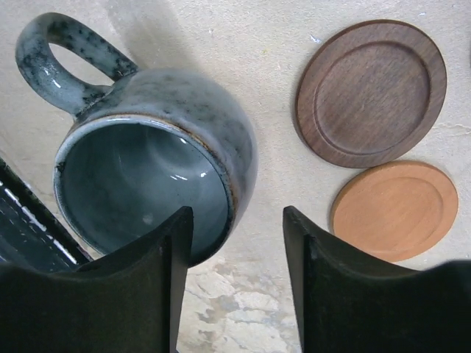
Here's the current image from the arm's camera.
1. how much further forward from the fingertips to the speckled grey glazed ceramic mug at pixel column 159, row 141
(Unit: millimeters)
58 millimeters.
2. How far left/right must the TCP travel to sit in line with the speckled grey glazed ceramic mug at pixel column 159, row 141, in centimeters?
From here, 5.2 centimeters to the left.
